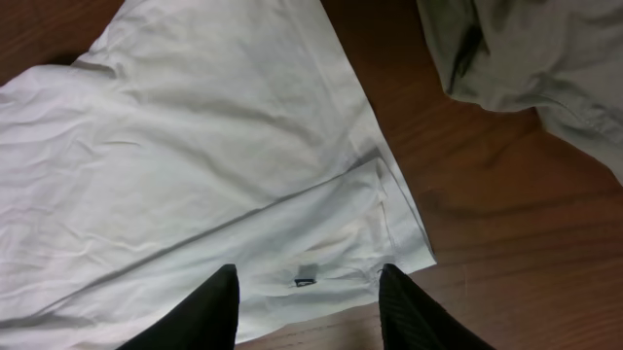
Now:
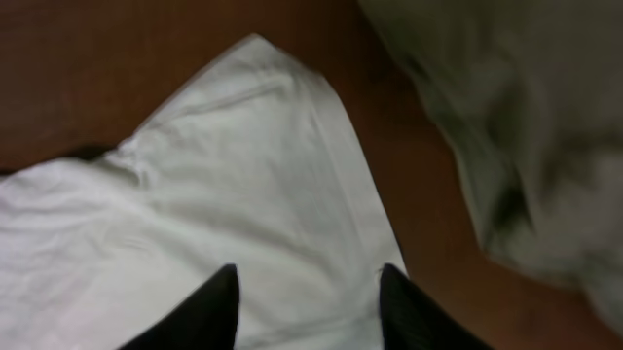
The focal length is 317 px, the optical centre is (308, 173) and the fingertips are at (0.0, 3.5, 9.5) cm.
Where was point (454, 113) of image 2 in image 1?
out of view
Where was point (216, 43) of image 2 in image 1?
out of view
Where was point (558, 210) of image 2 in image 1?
[511, 34]
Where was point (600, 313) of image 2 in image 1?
[548, 127]
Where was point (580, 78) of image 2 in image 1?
out of view
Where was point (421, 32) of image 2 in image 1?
out of view
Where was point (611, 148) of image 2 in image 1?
out of view
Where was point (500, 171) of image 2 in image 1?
[461, 12]
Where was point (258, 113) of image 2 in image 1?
out of view
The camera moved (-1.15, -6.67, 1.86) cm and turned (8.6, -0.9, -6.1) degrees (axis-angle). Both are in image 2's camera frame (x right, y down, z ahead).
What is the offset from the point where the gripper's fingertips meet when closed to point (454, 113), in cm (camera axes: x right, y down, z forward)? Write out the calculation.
Same point in image 1: out of view, so can't triangulate
Depth by eye ≈ 22.8 cm
Right of the camera = (x - centre x) · depth / focal length = (454 - 308) · 22.8 / 317 = 10.5 cm
Down from the camera = (y - centre y) · depth / focal length = (113 - 173) · 22.8 / 317 = -4.3 cm
Offset = (right, down, depth) - fingertips = (10.5, -4.3, 22.8) - (0.0, 3.5, 9.5) = (10.5, -7.8, 13.3) cm
Between the fingers? no
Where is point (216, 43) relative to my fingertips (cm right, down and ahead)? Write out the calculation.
Same point in image 1: out of view, so can't triangulate
Depth by eye ≈ 27.2 cm
Right of the camera ≈ -8.0 cm
Down from the camera ≈ -11.3 cm
Offset = (right, down, depth) - fingertips = (-8.0, -11.3, 27.2) - (0.0, 3.5, 9.5) = (-8.0, -14.8, 17.7) cm
Between the fingers? no
